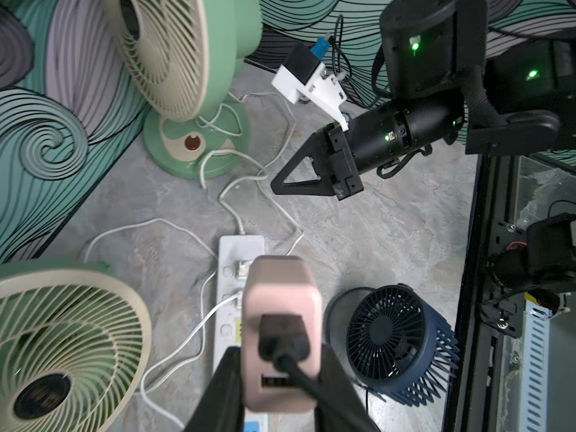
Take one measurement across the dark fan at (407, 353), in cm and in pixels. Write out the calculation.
Actual span: about 19.7 cm
Edge pixels: (356, 307), (446, 389)
Span in the image = sqrt((446 - 356)^2 + (389 - 307)^2) = 122 px
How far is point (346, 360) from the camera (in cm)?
38.2
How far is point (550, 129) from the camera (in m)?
0.181
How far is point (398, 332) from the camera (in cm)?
30.3
